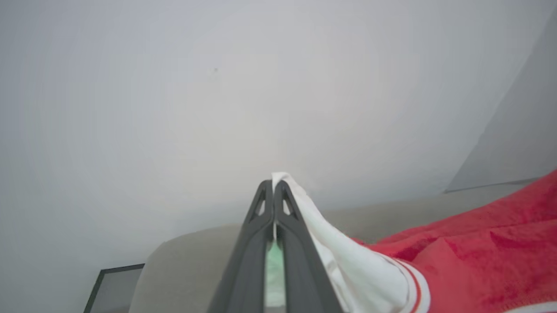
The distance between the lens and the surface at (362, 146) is 60.0 cm.
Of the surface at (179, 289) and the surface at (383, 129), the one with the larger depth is the surface at (383, 129).
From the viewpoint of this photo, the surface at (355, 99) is 50.0 cm away.
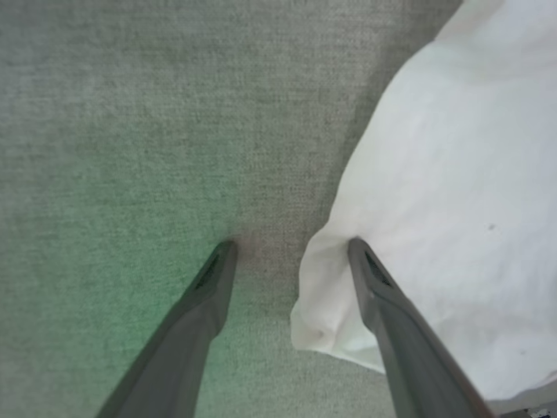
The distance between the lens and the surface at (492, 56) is 7.1 cm.
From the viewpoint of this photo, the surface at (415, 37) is 7.3 cm away.
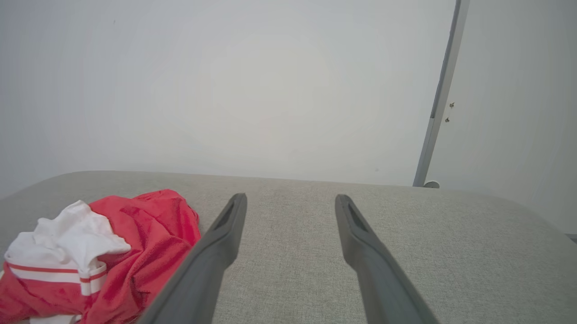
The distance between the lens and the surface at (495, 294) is 22.1 cm.
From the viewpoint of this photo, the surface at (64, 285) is 18.8 cm away.
